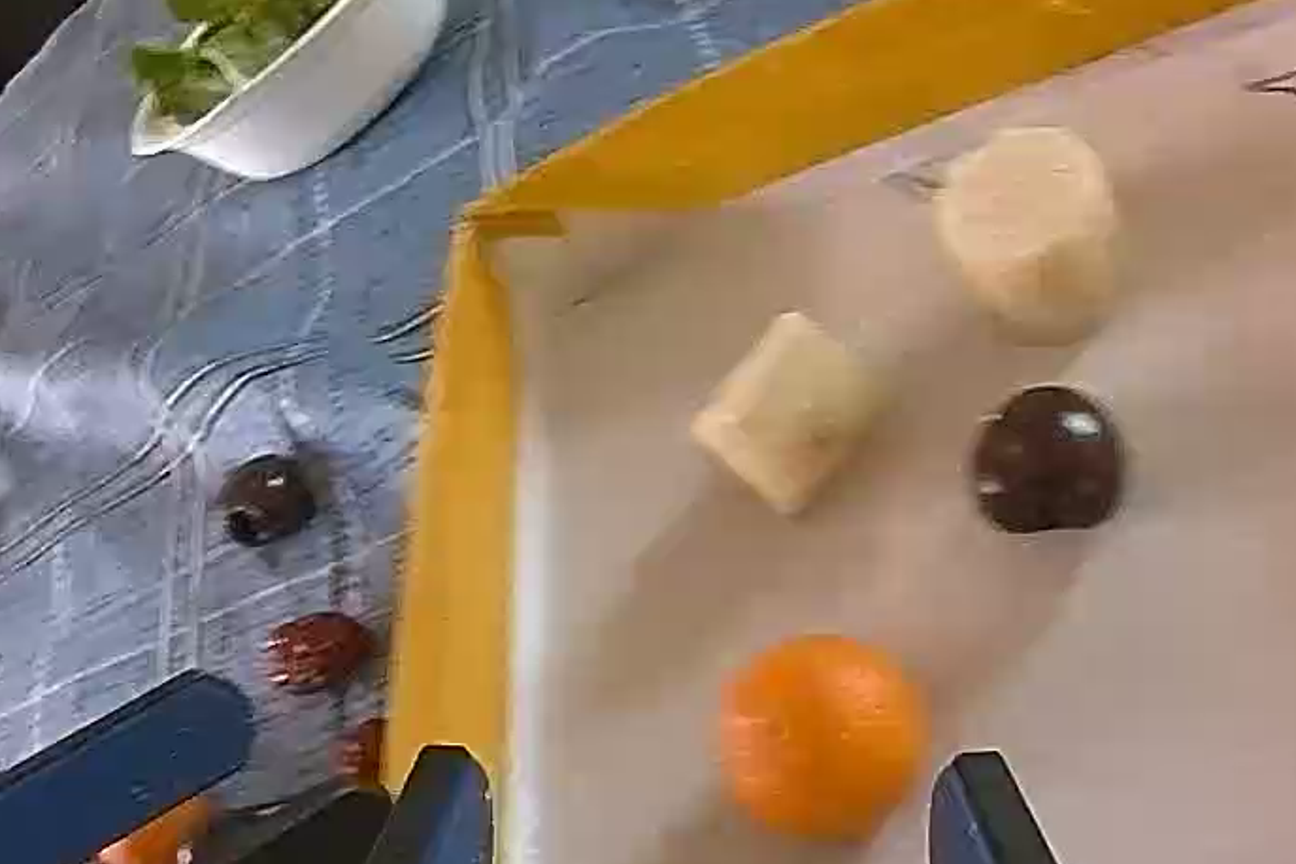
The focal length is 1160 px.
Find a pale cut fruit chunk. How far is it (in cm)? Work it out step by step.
Pixel: (789, 412)
Opposite edges: (737, 476), (844, 344)
Span in pixels = sqrt((844 - 737)^2 + (476 - 344)^2) = 170 px
Real span ≈ 3.4 cm
Distance = focal length * real span / span in pixels = 1160 * 3.4 / 170 = 23.2 cm
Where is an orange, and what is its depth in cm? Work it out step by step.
Pixel: (819, 719)
Opposite edges: (804, 834), (840, 635)
Span in pixels = sqrt((840 - 804)^2 + (834 - 635)^2) = 202 px
Real span ≈ 3.6 cm
Distance = focal length * real span / span in pixels = 1160 * 3.6 / 202 = 20.7 cm
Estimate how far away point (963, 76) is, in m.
0.259
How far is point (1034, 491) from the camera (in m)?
0.203
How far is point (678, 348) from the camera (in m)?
0.286
